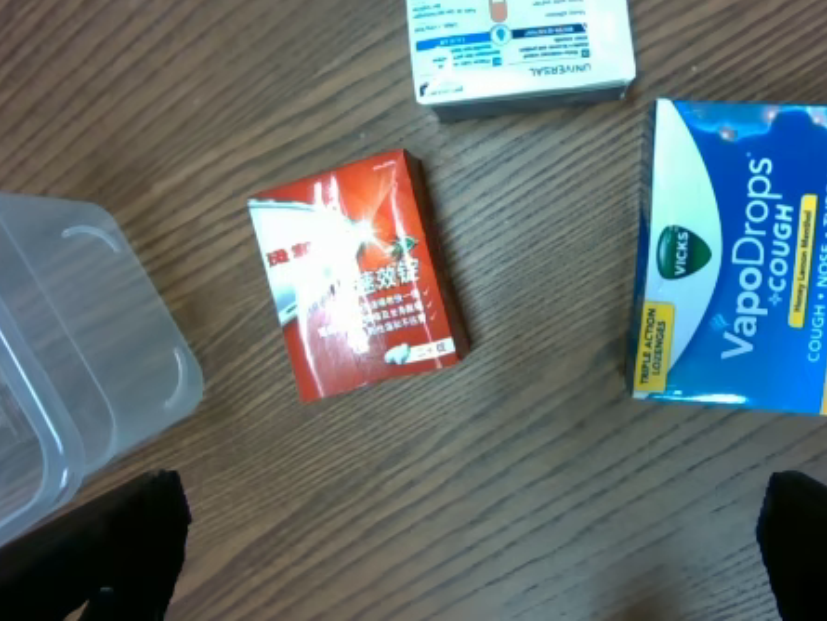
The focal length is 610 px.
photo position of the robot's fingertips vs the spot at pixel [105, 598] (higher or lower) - higher
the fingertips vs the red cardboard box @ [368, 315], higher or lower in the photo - lower
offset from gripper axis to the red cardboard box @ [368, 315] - left 3.9 centimetres, then down 3.9 centimetres
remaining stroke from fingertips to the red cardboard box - 14.0 centimetres
